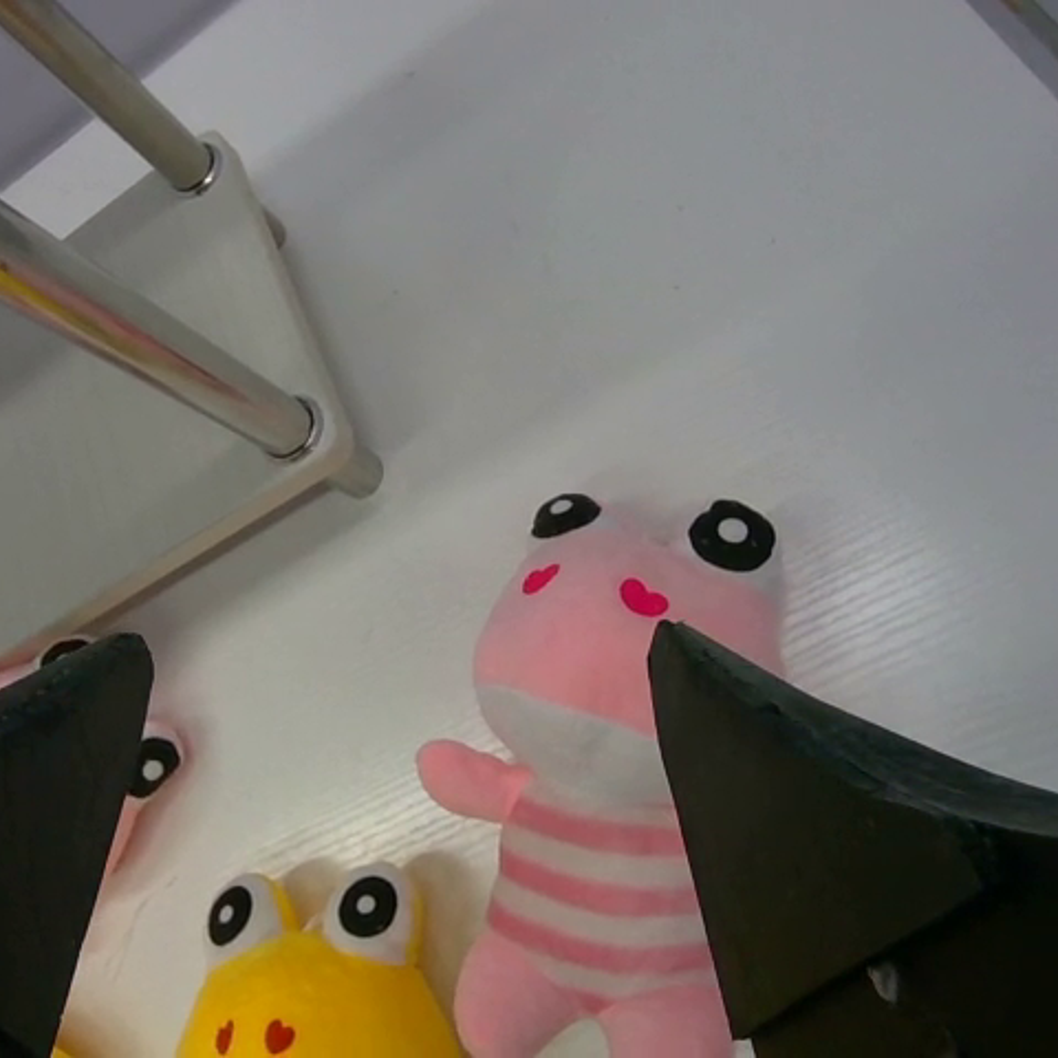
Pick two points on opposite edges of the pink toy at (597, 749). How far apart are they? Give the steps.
Actual size ≈ 17.3 cm
Edges: (586, 1017), (608, 510)
Size in pixels = √((608 - 586)² + (1017 - 510)²) = 507 px
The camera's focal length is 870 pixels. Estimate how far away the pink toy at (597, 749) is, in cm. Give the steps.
Depth = focal length × actual size / size in pixels = 870 × 17.3 / 507 = 29.7 cm
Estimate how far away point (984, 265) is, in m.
0.34
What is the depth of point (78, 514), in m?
0.41
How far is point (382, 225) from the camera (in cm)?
45.8
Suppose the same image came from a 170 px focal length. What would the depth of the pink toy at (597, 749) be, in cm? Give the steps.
Depth = focal length × actual size / size in pixels = 170 × 17.3 / 507 = 5.8 cm
